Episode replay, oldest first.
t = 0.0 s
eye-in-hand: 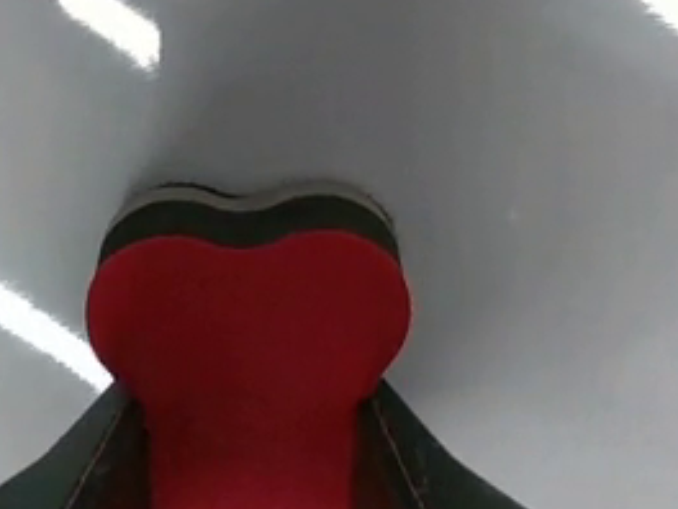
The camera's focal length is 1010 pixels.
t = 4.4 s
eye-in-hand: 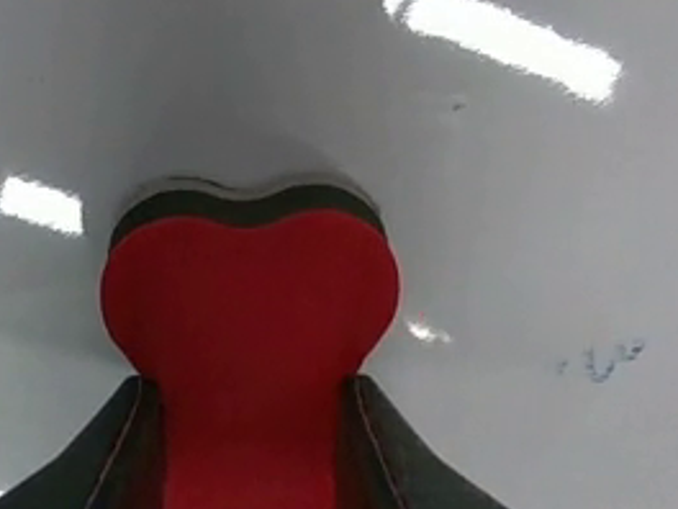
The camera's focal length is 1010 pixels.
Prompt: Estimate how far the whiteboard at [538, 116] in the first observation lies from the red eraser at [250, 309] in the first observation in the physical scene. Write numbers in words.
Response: four centimetres

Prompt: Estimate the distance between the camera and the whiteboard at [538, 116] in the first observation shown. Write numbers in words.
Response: thirteen centimetres

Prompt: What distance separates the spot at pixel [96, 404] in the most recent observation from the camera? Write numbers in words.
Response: sixteen centimetres

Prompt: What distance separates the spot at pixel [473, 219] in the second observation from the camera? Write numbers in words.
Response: fifteen centimetres

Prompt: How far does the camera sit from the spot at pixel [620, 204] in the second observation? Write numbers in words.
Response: fifteen centimetres

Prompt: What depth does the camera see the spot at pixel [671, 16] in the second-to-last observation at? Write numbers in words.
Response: twelve centimetres

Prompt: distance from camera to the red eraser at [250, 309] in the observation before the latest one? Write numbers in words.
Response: twelve centimetres

